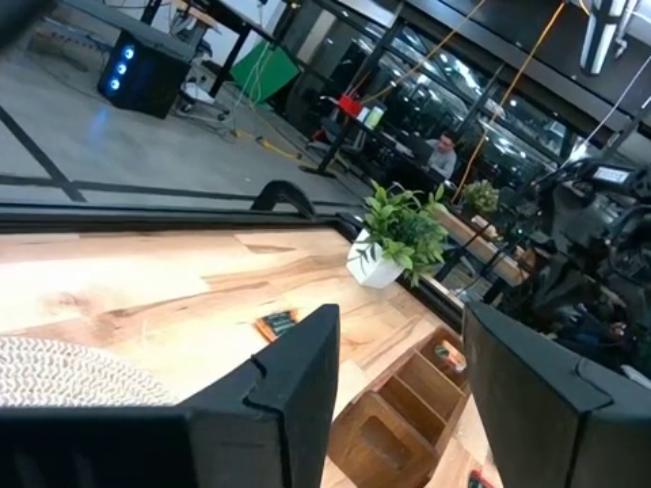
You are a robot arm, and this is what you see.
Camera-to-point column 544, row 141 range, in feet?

11.1ft

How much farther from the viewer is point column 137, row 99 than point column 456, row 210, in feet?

3.4ft

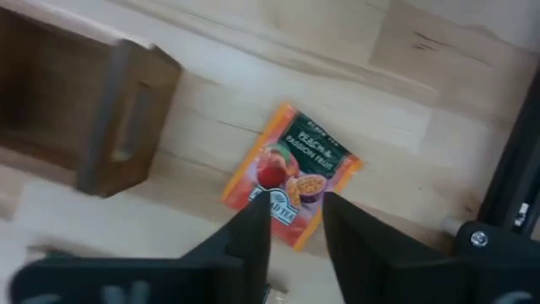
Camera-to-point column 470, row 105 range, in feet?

0.6ft

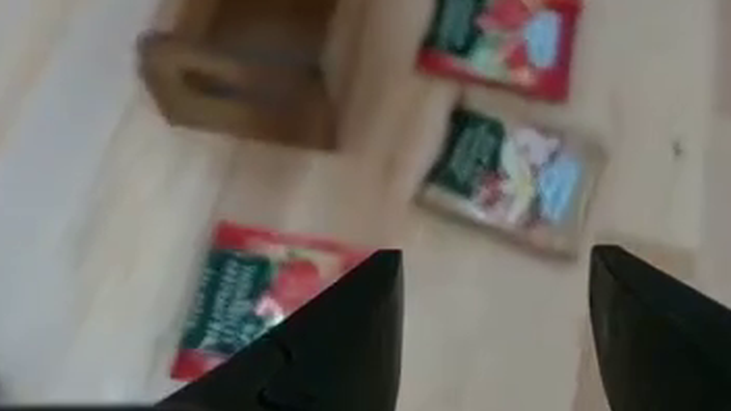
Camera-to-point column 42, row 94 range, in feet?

1.0ft

